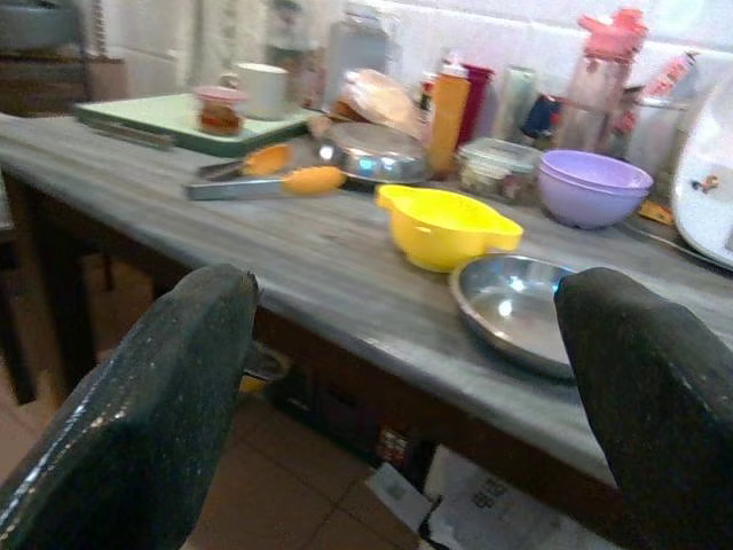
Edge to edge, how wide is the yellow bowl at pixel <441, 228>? approx. 12.2 centimeters
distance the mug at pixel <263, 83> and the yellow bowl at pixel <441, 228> approx. 54.1 centimeters
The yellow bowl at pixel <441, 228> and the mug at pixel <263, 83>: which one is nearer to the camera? the yellow bowl
